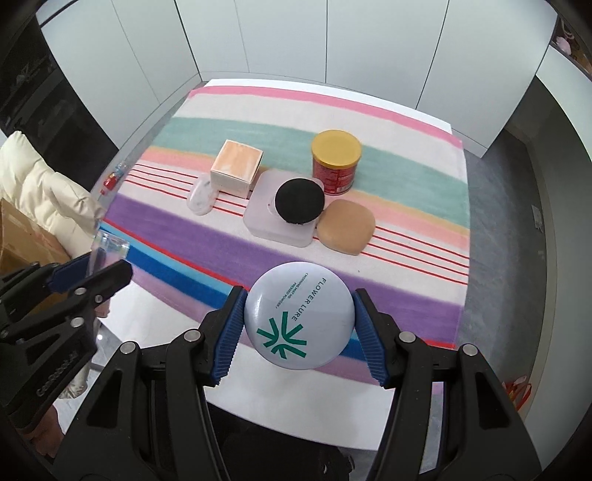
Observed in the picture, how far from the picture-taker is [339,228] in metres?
0.25

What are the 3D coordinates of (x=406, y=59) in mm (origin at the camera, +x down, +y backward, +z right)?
(-724, -656, 456)

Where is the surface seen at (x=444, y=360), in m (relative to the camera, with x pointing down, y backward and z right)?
(0.048, -0.062, 0.055)

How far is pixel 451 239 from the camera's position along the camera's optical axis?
0.25 meters

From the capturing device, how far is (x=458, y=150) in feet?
1.01

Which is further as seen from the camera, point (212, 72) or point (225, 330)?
point (212, 72)

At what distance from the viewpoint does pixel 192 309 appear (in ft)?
0.77

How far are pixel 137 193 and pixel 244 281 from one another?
0.798 ft

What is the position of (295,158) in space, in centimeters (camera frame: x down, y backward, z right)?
(-10.5, -30.8, -0.2)

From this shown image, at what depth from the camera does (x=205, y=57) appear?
40.17 inches

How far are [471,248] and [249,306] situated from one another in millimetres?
920

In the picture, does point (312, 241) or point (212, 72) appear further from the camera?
point (212, 72)

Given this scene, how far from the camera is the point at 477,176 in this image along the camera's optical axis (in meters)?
0.82

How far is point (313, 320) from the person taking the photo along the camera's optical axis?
10.2cm

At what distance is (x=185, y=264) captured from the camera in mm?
254

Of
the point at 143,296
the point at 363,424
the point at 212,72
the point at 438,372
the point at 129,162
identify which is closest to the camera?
the point at 438,372

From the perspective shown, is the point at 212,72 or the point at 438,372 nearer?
the point at 438,372

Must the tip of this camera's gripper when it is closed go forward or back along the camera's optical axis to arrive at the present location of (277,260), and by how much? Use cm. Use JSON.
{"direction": "forward", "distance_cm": 12.2}

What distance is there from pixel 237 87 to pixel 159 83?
1033mm

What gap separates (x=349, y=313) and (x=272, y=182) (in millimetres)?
192

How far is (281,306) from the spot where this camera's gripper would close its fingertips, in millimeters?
26

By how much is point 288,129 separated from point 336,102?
4.50 inches

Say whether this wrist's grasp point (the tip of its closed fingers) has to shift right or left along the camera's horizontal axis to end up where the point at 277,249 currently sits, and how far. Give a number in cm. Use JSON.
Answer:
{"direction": "left", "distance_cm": 2.3}

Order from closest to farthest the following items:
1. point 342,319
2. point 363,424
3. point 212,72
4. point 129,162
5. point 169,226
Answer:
point 342,319 → point 363,424 → point 169,226 → point 129,162 → point 212,72

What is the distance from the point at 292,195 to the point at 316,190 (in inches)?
1.04

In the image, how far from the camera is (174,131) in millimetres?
353

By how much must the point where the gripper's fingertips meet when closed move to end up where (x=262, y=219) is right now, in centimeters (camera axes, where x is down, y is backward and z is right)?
(-5.1, -11.6, -3.8)
